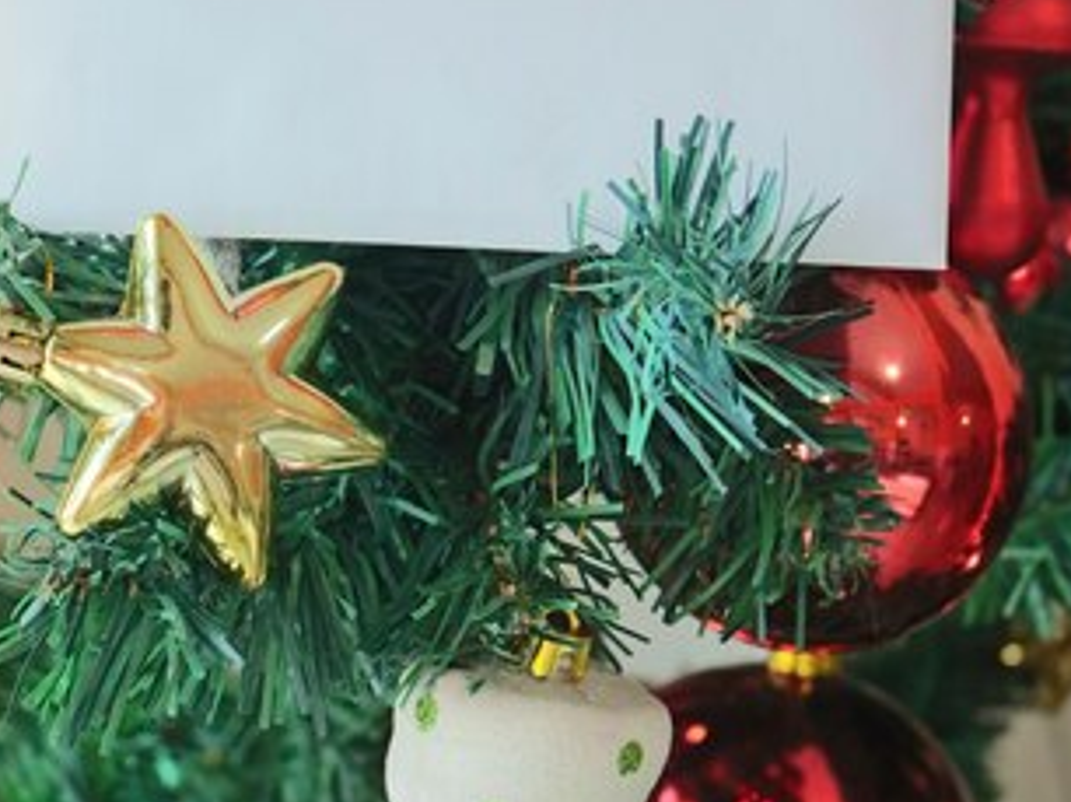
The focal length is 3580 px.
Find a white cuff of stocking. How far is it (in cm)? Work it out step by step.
Position in the image: (526, 768)
Edge pixels: (386, 775), (666, 754)
Size in pixels = sqrt((666 - 386)^2 + (775 - 754)^2) = 281 px
Physical size: about 4.8 cm
Distance from the camera = focal length * physical size / size in pixels = 3580 * 4.8 / 281 = 61.2 cm
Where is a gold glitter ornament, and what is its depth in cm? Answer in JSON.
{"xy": [190, 393], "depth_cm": 57.3}
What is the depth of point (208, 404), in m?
0.574
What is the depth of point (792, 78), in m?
0.606
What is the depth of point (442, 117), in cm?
60.9
